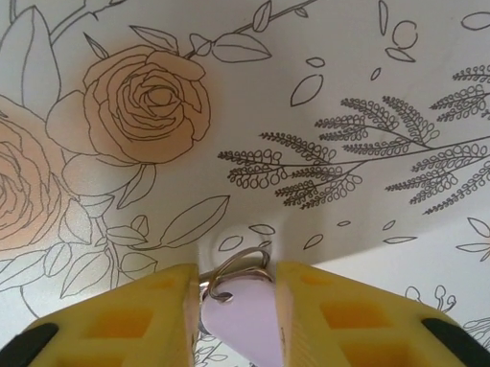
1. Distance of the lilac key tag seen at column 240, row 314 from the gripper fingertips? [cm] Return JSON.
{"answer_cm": 1.7}
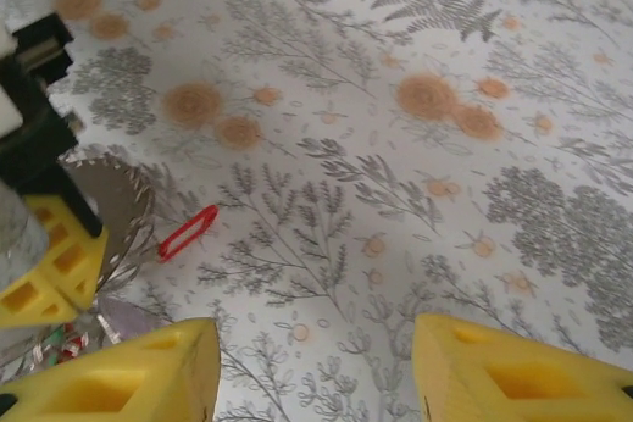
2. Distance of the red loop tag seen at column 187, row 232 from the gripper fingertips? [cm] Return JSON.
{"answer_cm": 21.0}
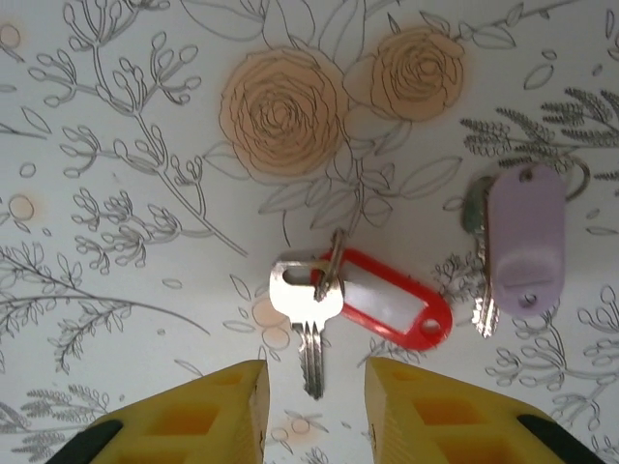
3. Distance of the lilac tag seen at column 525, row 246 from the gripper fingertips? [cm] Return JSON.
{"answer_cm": 7.3}
